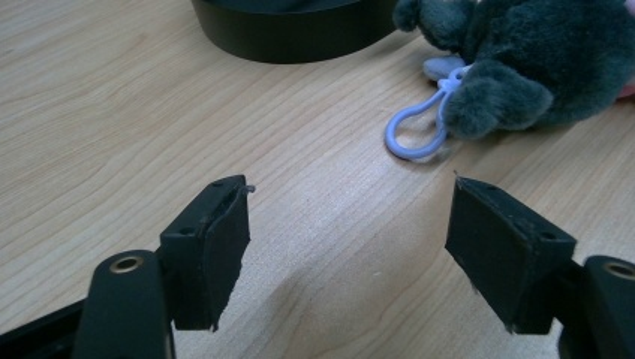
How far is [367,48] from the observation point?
196mm

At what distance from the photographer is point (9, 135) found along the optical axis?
7.02 inches

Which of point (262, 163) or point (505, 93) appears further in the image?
point (262, 163)

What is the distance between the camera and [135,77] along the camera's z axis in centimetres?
19.9

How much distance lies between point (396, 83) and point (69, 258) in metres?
0.17

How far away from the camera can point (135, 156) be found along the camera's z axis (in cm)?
16.3

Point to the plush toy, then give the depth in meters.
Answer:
(523,68), 0.124 meters

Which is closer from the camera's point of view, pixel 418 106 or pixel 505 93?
pixel 505 93

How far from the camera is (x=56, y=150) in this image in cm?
16.9

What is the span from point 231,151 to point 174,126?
39 millimetres

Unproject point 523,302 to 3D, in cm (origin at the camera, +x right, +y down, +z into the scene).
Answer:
(4.3, 2.6, 6.8)

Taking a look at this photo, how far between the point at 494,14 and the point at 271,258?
0.452 feet

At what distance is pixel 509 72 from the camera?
4.86 inches

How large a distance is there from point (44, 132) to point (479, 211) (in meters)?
0.22

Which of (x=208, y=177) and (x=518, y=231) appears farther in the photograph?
(x=208, y=177)

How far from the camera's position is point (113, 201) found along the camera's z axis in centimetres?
14.9

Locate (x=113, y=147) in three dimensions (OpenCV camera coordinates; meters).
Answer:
(-0.106, -0.017, 0.167)

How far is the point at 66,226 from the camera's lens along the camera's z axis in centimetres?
14.3
